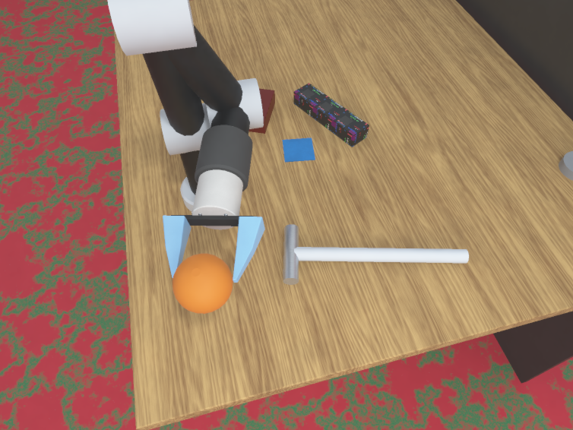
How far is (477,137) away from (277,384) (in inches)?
26.89

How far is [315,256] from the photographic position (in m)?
0.737

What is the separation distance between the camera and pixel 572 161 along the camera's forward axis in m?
0.863

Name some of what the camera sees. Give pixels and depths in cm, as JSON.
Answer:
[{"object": "box", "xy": [330, 115], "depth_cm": 92.5}, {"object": "tile", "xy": [298, 150], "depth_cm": 91.3}, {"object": "hammer", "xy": [358, 254], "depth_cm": 73.5}]

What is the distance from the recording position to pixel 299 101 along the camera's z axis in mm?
978

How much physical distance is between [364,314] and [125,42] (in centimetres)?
52.6

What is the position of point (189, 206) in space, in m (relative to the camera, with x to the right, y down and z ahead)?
(-0.187, -0.017, 0.803)

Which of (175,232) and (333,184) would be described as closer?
(175,232)

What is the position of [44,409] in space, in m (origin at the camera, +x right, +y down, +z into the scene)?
(-0.804, 0.645, 1.367)

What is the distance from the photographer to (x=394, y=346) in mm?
665

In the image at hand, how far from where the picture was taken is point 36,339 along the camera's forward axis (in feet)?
4.931

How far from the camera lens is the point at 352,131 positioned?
895 millimetres

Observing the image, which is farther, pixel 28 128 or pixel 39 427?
pixel 28 128

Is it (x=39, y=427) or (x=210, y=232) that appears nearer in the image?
(x=210, y=232)

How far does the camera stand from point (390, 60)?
3.609ft

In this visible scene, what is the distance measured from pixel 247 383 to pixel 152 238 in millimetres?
327

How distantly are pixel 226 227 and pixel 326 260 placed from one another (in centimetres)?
24.2

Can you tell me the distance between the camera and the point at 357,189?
2.790 ft
